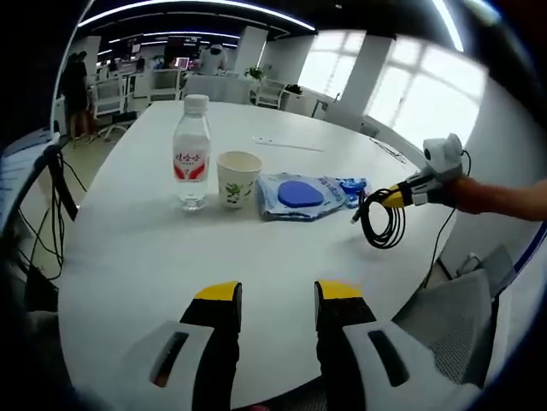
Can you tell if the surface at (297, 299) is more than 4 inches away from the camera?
Yes
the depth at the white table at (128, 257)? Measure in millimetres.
173
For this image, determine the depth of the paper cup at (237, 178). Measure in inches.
10.2
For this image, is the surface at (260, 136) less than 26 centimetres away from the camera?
No
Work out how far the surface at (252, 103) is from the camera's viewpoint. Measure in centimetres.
288.7
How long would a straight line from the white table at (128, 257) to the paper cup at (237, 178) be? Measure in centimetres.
19.9
